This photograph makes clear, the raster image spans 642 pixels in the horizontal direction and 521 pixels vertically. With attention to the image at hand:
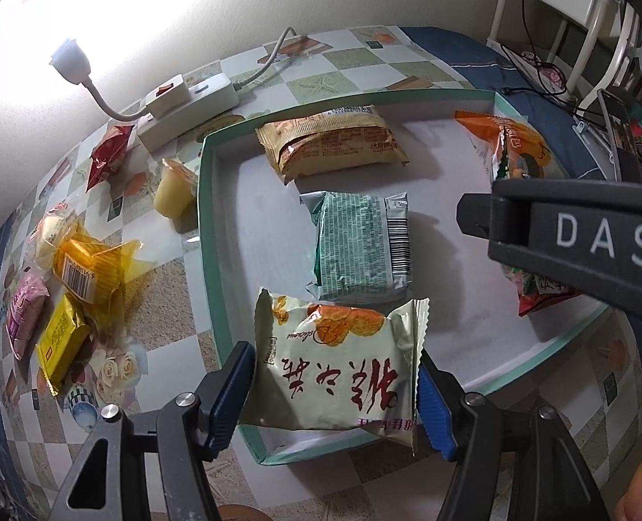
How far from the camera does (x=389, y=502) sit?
0.11m

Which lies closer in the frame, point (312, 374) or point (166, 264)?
point (312, 374)

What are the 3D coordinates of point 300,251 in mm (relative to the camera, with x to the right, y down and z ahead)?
(-14, -6, 177)

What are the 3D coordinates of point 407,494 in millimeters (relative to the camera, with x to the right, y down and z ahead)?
(52, 139, 112)

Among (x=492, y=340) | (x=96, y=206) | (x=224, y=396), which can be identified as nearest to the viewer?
(x=224, y=396)

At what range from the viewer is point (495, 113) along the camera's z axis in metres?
0.22

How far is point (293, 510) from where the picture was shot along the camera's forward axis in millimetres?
113

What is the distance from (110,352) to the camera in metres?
0.16

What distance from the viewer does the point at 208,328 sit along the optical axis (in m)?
0.16

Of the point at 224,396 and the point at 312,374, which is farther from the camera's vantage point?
the point at 312,374

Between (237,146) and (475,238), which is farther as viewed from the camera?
(237,146)

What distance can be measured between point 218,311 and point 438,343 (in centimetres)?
13.0

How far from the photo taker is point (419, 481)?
115 millimetres

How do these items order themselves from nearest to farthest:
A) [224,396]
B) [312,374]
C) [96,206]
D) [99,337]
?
1. [224,396]
2. [312,374]
3. [99,337]
4. [96,206]

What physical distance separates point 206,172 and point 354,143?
0.11 metres

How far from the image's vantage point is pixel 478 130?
17.2cm

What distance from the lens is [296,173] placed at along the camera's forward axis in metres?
0.18

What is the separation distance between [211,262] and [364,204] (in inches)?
3.80

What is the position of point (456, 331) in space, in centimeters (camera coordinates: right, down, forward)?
(8.3, 4.3, 14.9)

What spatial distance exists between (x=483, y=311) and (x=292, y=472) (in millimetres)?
156

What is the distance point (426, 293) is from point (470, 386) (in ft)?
0.21

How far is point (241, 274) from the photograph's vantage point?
174 mm

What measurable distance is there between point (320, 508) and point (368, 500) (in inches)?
1.17
